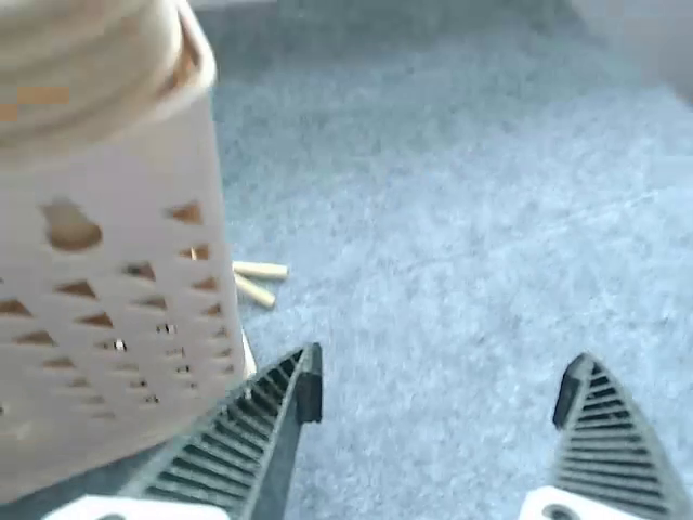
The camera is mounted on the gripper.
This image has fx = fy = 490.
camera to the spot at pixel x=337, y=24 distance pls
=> 16.6 inches
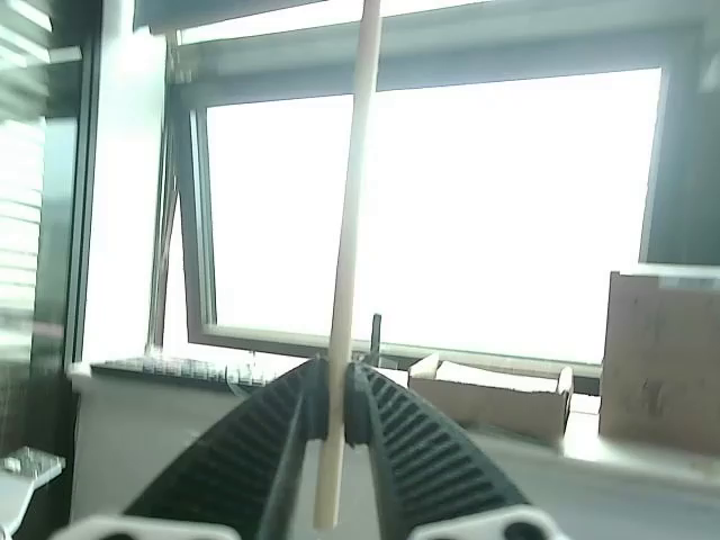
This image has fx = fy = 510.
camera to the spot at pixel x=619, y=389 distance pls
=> 22.5 inches
